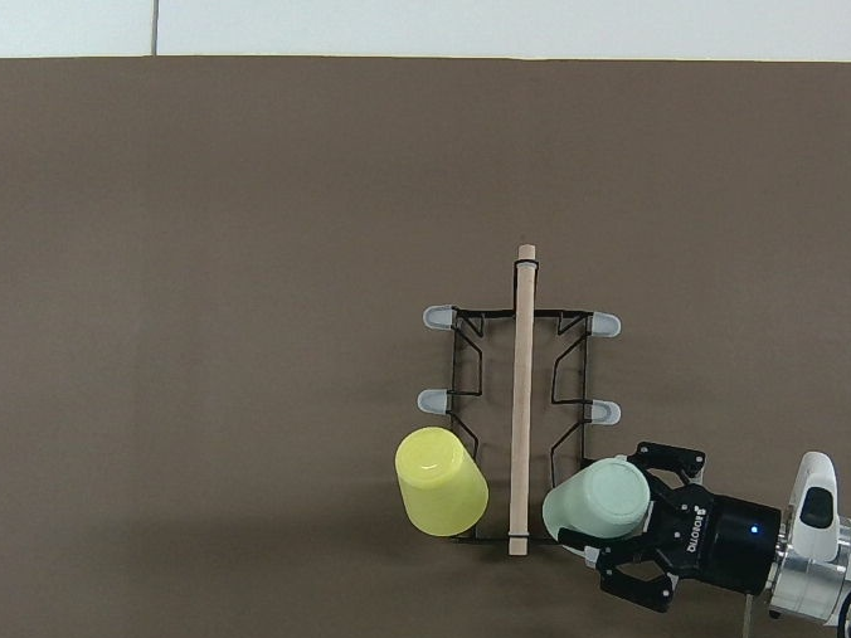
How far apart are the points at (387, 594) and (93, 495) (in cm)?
30.4
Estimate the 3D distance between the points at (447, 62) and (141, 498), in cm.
54.0
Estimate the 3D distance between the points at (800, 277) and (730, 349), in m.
0.102
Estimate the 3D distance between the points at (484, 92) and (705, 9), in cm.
25.2
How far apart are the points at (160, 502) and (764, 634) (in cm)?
60.3
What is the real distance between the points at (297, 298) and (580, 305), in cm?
28.7
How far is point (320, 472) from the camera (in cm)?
85.2
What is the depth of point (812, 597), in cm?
66.2
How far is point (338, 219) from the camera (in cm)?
88.6
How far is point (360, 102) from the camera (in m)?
0.891
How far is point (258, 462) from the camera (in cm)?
85.3
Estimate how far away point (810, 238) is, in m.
0.881
